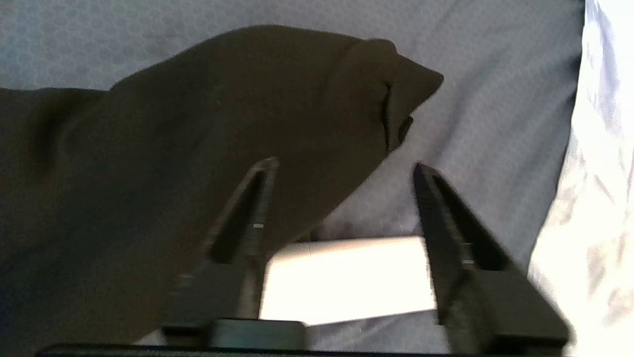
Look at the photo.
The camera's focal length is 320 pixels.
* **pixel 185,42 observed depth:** 19.1 centimeters
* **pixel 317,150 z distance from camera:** 16.2 centimeters
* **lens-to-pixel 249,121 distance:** 15.7 centimeters
